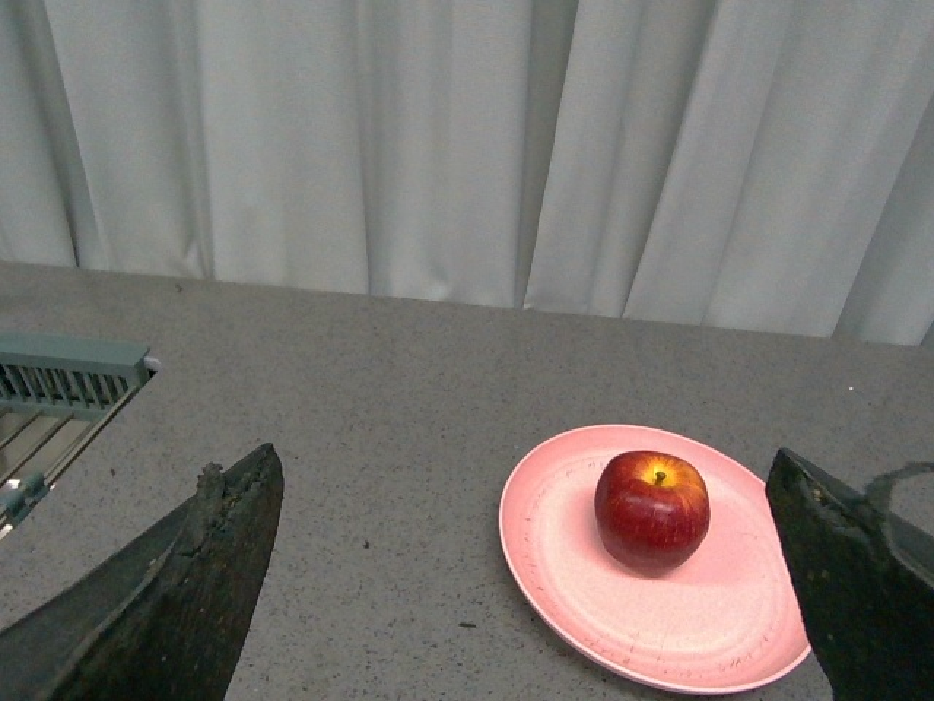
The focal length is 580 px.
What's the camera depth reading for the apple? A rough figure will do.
Approx. 15 inches.
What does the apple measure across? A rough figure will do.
Approx. 3 inches.
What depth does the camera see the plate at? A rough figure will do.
Approx. 15 inches.
